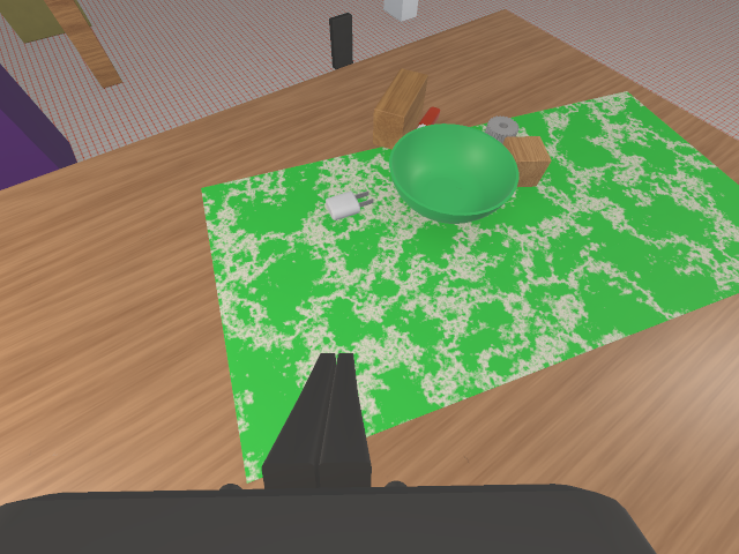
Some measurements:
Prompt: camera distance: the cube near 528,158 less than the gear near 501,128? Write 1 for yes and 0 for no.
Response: 1

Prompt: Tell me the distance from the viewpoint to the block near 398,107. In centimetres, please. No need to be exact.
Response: 41 cm.

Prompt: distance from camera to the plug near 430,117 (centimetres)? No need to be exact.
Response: 46 cm.

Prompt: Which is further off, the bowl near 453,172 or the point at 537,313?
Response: The bowl near 453,172.

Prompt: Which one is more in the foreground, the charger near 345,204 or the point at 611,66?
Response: The charger near 345,204.

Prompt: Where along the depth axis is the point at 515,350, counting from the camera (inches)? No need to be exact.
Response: 12 in.

